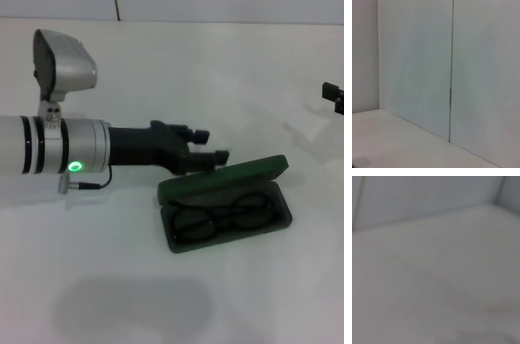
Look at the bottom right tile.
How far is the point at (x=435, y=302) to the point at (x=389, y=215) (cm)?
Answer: 15.2 centimeters
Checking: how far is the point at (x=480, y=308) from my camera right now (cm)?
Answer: 44.1 centimeters
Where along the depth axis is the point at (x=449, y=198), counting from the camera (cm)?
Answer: 63.6 centimeters
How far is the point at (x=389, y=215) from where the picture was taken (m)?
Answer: 0.532 meters
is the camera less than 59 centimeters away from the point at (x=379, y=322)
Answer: Yes
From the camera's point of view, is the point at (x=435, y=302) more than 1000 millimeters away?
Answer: No
